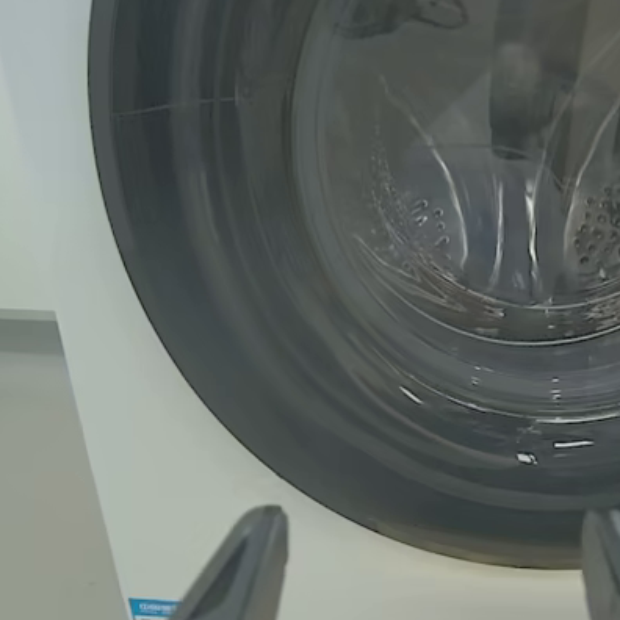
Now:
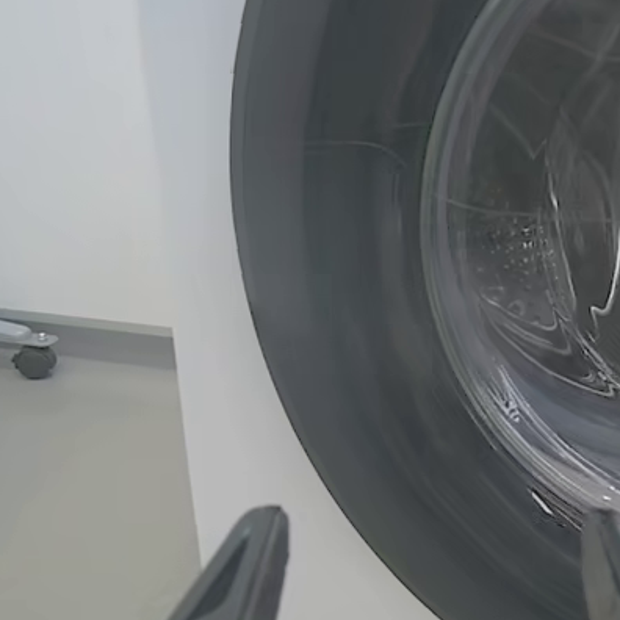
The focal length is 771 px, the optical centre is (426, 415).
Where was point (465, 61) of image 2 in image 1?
[324, 24]
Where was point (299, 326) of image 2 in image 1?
[183, 294]
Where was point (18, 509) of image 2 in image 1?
out of view
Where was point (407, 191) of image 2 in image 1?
[279, 155]
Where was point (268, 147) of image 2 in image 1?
[134, 118]
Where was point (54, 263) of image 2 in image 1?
out of view
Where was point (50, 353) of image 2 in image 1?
out of view
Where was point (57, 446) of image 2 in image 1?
out of view
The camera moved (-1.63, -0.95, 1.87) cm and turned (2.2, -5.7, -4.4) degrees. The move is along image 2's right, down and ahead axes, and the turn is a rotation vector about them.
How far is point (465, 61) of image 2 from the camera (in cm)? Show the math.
Same point in image 1: (324, 24)
Lens distortion: small
Without the rotation = (324, 24) rotated by (-2.2, 5.7, 4.4) degrees = (431, 59)
Disparity in x = 431 - 465 = -34 px
Pixels from centre = 431 - 426 = 5 px
Depth = (focal length * move right - pixels from centre * move ahead) / disparity = (771 * (-1.63) - 5 * 1.87) / (-34) = (-1256.73 - 9.35) / (-34) = -1266.08 / (-34) = 37.2 cm
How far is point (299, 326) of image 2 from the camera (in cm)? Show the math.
Same point in image 1: (183, 294)
Lens distortion: small
Without the rotation = (183, 294) rotated by (-2.2, 5.7, 4.4) degrees = (275, 312)
Disparity in x = 275 - 299 = -24 px
Pixels from centre = 275 - 426 = -151 px
Depth = (focal length * move right - pixels from centre * move ahead) / disparity = (771 * (-1.63) - (-151) * 1.87) / (-24) = (-1256.73 - (-282.37)) / (-24) = -974.36 / (-24) = 40.6 cm
